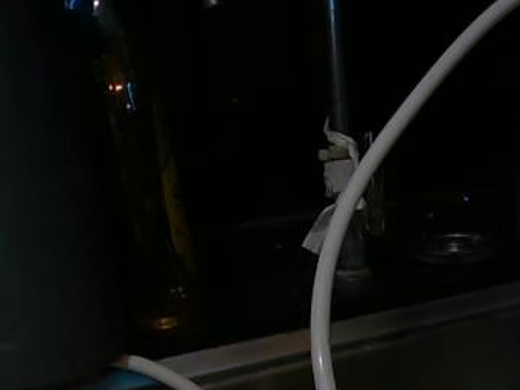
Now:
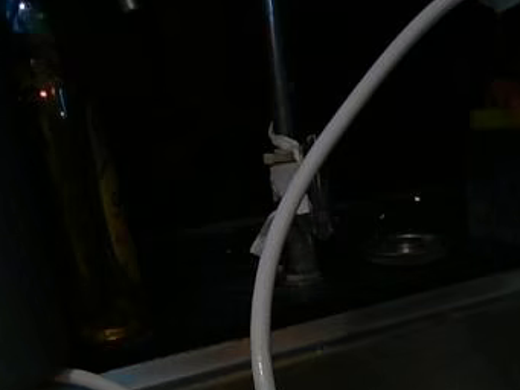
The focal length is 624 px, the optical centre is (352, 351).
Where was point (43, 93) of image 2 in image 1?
[113, 87]
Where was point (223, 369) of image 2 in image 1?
[273, 361]
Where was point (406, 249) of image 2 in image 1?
[454, 248]
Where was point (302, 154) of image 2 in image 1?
[358, 151]
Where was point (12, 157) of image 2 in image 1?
[84, 148]
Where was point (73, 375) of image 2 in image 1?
[131, 361]
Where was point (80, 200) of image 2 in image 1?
[143, 191]
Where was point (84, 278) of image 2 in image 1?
[144, 267]
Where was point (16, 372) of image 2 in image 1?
[79, 356]
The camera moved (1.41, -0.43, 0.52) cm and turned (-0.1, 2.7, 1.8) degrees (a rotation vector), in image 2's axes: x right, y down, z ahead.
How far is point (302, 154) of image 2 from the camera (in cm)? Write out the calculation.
Same point in image 1: (358, 151)
Lens distortion: small
Corrected for the turn = (358, 151) rotated by (0.1, -2.7, -1.8) degrees = (322, 150)
Shift in x = 322 − 302 = 20 px
Pixels from centre = 322 − 352 = -30 px
Depth = (focal length × move right − pixels from centre × move ahead) ÷ shift = (624 × 1.41 − (-30) × 0.52) ÷ 20 = (879.84 − (-15.6)) ÷ 20 = 895.44 ÷ 20 = 44.8 cm
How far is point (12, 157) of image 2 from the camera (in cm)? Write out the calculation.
Same point in image 1: (84, 148)
Lens distortion: small
Corrected for the turn = (84, 148) rotated by (0.1, -2.7, -1.8) degrees = (42, 151)
Shift in x = 42 − 12 = 30 px
Pixels from centre = 42 − 352 = -310 px
Depth = (focal length × move right − pixels from centre × move ahead) ÷ shift = (624 × 1.41 − (-310) × 0.52) ÷ 30 = (879.84 − (-161.2)) ÷ 30 = 1041.04 ÷ 30 = 34.7 cm
